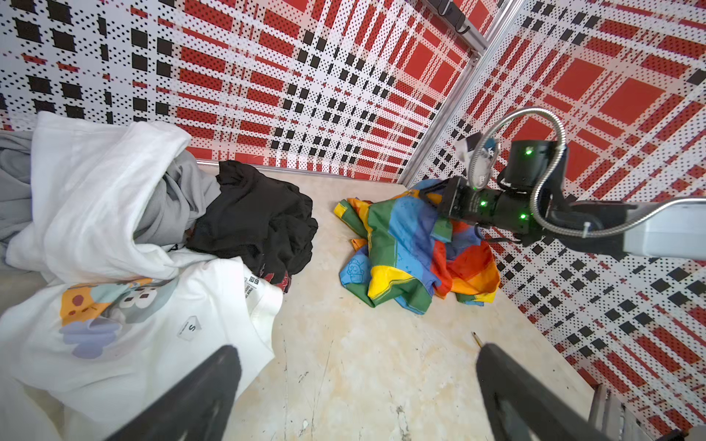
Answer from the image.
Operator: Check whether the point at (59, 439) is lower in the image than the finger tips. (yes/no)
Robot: Yes
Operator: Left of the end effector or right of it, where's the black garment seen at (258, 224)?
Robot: left
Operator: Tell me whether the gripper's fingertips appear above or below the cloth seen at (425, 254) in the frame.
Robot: Below
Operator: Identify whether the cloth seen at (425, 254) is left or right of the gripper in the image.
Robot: right
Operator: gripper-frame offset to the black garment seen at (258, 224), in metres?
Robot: 0.117 left; 0.055 down; 0.208 forward
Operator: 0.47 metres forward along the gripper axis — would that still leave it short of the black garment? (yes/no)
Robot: No
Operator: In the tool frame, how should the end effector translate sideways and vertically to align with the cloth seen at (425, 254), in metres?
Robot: 0.136 right; 0.188 down
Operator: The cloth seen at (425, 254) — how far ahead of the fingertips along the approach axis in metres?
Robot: 0.337
